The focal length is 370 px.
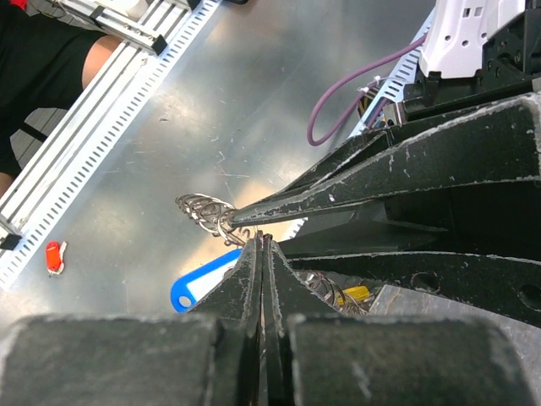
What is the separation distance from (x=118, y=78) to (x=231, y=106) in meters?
0.231

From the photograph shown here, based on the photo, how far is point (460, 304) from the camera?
1.569 ft

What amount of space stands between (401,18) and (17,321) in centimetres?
79.9

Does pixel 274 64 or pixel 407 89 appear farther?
pixel 274 64

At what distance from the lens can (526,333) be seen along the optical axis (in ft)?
1.508

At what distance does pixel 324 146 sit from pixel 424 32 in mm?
248

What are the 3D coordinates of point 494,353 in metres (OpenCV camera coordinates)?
(0.020, 0.013, 0.032)

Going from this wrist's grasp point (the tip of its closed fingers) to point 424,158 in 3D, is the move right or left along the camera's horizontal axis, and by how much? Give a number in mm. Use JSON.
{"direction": "right", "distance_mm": 52}

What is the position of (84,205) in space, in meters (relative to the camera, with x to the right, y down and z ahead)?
(-0.316, 0.003, 0.612)

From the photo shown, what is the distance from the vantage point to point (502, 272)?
0.109 metres

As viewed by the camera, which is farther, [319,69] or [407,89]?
[319,69]

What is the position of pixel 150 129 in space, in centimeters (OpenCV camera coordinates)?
(-20.7, -12.6, 62.5)

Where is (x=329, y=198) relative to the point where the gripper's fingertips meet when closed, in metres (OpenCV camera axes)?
(0.026, -0.020, -0.010)

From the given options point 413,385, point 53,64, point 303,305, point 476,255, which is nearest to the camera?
point 413,385

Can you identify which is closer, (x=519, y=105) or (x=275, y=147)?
(x=519, y=105)

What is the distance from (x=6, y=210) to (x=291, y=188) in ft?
2.189

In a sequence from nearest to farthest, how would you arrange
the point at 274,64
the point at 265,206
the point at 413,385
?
the point at 413,385 → the point at 265,206 → the point at 274,64

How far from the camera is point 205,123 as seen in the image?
609 mm

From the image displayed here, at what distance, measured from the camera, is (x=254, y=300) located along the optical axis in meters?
0.086

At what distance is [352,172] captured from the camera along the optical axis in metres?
0.134

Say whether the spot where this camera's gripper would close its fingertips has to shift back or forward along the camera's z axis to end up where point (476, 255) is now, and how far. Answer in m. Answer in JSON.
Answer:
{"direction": "back", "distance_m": 0.035}

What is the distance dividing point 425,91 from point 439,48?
0.153ft

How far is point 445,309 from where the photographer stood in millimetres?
482

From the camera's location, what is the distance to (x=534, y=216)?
11.0 centimetres

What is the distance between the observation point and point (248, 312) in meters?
0.078

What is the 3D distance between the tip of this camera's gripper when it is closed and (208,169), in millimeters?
454

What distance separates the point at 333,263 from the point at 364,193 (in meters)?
0.032
